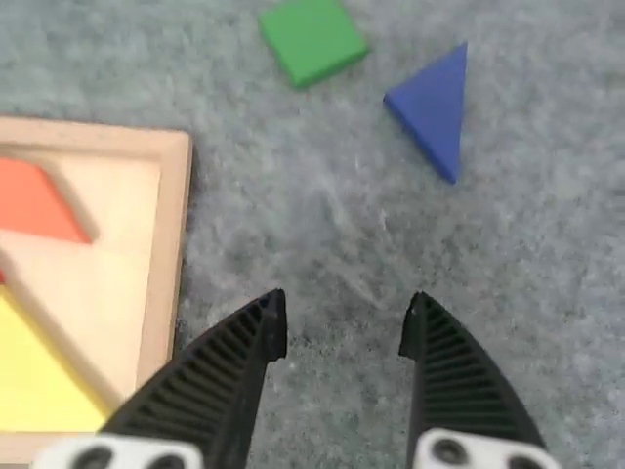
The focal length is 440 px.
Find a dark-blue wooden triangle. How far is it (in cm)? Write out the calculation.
Pixel: (435, 103)
Edge pixels: (390, 109), (463, 114)
Span in pixels = √((463 − 390)² + (114 − 109)²) = 73 px
True span ≈ 3.2 cm
Depth = focal length × true span / span in pixels = 440 × 3.2 / 73 = 19.3 cm
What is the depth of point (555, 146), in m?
0.203
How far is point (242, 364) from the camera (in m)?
0.097
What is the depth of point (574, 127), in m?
0.207
